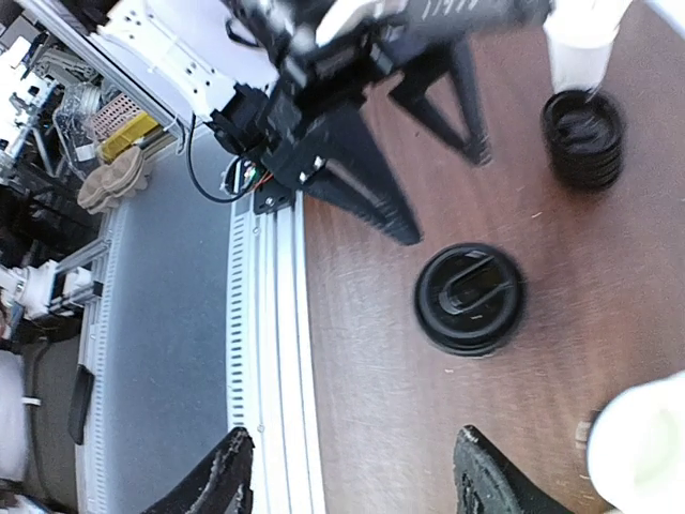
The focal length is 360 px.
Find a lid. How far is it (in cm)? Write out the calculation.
Location: (469, 299)
Opposite edges: (469, 243), (469, 356)
Span in pixels = 356 − 243 = 113 px
True span ≈ 8.3 cm
Depth = focal length × true span / span in pixels = 360 × 8.3 / 113 = 26.4 cm
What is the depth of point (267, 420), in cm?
40.4
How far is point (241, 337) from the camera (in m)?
0.464
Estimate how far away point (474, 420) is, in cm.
32.0
